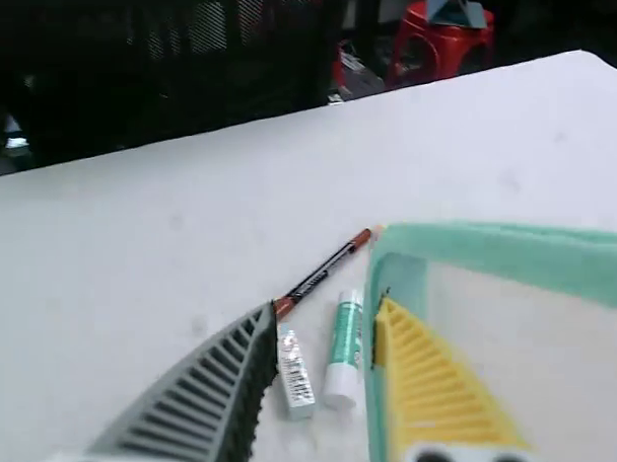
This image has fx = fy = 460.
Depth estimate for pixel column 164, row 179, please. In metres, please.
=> It's 0.436 metres away.
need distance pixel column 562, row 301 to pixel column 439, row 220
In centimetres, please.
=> About 11.3 centimetres.
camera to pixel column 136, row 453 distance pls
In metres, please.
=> Pixel column 136, row 453 sits about 0.077 metres away.
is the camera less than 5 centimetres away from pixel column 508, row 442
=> no
